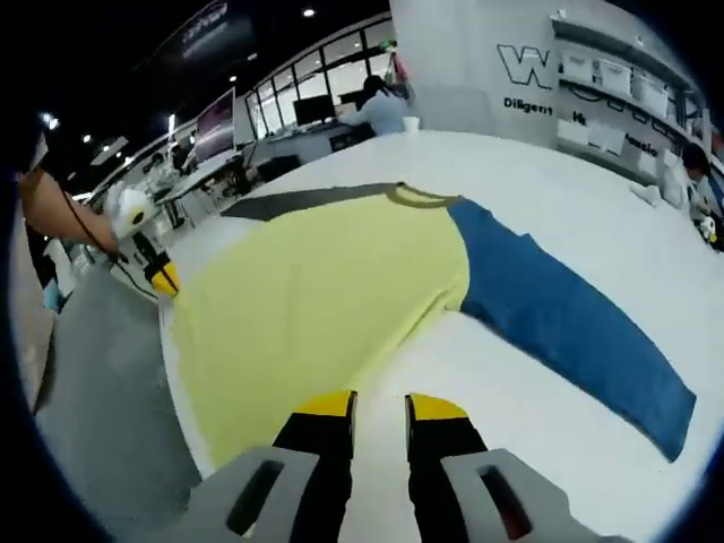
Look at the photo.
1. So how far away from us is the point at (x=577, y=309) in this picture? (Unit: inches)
6.5 inches
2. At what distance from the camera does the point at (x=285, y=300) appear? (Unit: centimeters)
24.1 centimeters
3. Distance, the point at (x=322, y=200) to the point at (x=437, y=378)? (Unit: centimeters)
38.0 centimeters
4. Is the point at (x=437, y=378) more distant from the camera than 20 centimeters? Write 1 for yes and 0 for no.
0
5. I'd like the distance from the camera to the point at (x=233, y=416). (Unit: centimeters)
14.9 centimeters
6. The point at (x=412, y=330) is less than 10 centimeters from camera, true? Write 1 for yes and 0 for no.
0
